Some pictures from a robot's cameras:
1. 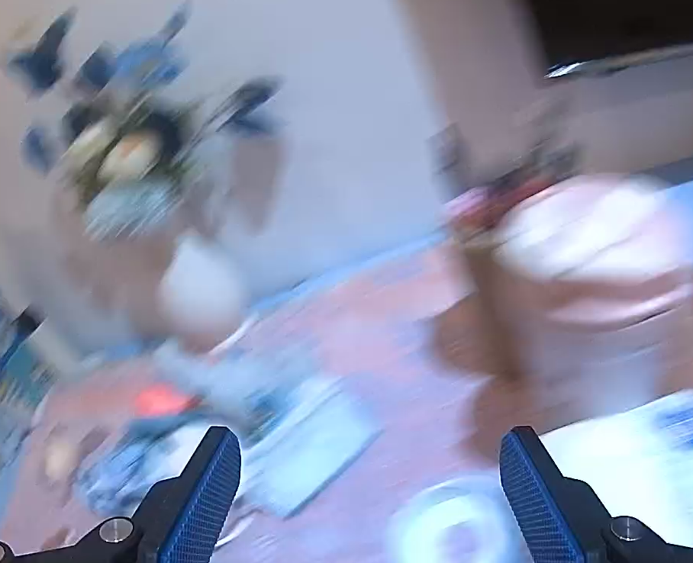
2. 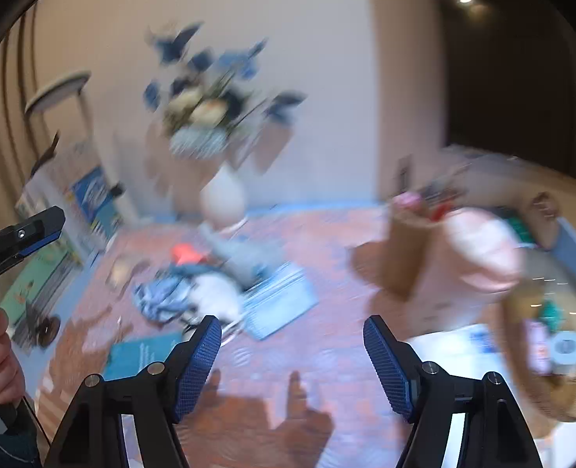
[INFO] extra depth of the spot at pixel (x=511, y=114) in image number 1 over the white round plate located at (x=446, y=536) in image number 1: 21.7 cm
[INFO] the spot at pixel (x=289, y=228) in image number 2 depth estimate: 43.2 cm
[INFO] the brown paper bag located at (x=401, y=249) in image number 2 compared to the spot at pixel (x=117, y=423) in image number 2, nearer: The spot at pixel (x=117, y=423) in image number 2
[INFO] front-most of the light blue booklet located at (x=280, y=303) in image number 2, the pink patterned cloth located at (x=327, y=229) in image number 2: The light blue booklet
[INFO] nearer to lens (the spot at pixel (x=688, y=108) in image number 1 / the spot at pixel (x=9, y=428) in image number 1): The spot at pixel (x=688, y=108) in image number 1
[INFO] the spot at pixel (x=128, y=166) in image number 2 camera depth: 51.6 cm
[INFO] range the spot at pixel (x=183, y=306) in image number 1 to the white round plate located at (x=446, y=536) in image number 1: 35.1 cm
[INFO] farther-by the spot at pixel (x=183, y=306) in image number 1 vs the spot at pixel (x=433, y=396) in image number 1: 14.7 cm
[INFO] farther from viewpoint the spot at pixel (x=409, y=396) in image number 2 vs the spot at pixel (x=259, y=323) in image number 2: The spot at pixel (x=259, y=323) in image number 2
